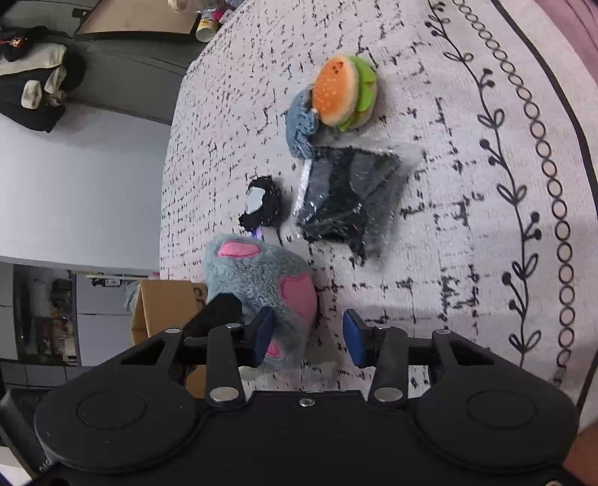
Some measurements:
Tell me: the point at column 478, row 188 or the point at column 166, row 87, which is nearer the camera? The point at column 478, row 188 is closest.
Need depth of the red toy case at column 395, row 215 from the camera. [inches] I can't see the red toy case here.
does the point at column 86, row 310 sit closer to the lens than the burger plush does Nope
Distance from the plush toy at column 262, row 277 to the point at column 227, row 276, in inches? Around 0.9 in, point to point.
